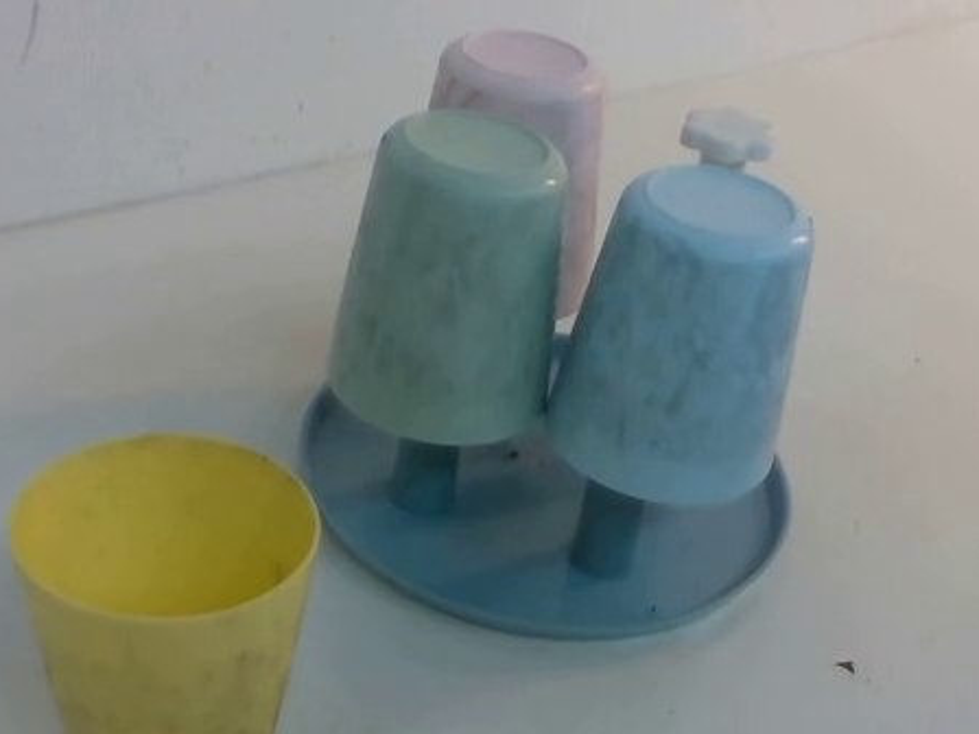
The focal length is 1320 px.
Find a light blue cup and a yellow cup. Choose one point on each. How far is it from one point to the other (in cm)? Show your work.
Light blue cup: at (667, 398), depth ≈ 39.6 cm
Yellow cup: at (162, 545), depth ≈ 38.0 cm
Offset in the image plane ≈ 15.4 cm
Depth offset = 39.6 - 38.0 = 1.6 cm
Total distance = √(offset in the image plane² + depth offset²) = √(15.4² + 1.6²) = 15.5 cm
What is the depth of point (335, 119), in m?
0.700
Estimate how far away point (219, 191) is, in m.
0.674
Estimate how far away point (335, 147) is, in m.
0.711
